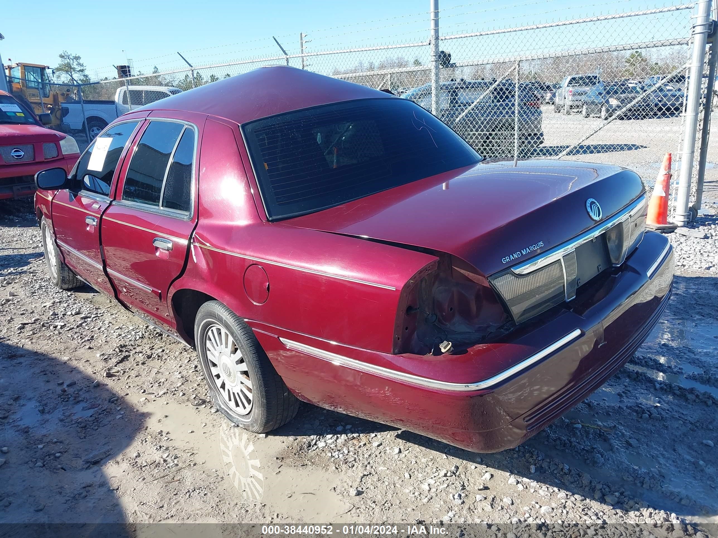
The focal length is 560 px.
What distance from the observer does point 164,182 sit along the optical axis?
3.19 metres

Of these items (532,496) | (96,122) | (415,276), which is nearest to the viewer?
(415,276)

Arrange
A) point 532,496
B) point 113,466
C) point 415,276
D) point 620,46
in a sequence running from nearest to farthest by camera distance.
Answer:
1. point 415,276
2. point 532,496
3. point 113,466
4. point 620,46

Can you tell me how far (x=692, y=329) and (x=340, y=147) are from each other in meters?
2.65

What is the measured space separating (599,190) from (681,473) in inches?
50.4

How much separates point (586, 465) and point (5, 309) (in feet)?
15.9

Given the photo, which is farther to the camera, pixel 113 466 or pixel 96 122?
pixel 96 122

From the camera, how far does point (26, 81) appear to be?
49.1 feet

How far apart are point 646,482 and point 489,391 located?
98 cm

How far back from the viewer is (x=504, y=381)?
6.59 feet

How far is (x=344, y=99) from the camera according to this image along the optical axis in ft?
10.8

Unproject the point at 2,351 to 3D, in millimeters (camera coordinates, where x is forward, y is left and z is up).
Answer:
(4160, 2634, -610)

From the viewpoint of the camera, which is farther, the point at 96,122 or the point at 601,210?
the point at 96,122

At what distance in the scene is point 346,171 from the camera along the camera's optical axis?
2.88 m

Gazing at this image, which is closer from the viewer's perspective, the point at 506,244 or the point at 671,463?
the point at 506,244

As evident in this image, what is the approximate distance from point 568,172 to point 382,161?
94cm

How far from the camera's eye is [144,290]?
3.43 meters

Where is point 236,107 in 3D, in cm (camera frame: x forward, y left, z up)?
(304, 66, 87)

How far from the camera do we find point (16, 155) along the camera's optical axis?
8086 millimetres

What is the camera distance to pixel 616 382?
10.4 feet

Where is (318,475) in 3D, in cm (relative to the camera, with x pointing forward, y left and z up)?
(264, 19, -97)

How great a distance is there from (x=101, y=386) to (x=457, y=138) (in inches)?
109

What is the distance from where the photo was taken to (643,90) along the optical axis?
29.1 feet
